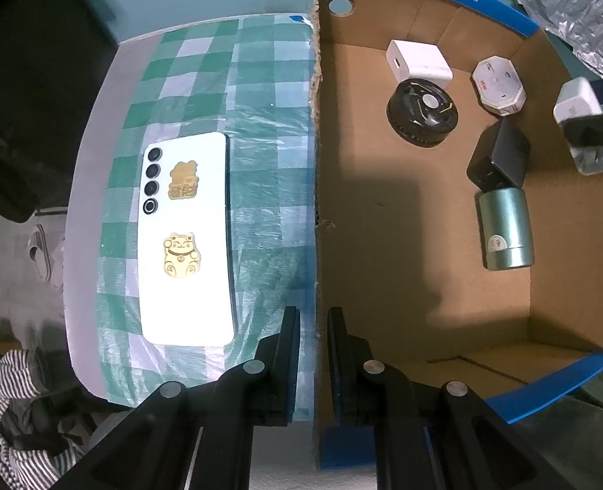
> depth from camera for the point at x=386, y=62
21.7 cm from the camera.
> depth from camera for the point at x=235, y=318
18.4 cm from the camera.
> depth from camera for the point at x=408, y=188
20.0 cm from the camera.
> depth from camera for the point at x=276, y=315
18.5 cm from the camera.
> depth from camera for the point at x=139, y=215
18.7 cm from the camera.
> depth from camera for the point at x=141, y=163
19.7 cm from the camera.
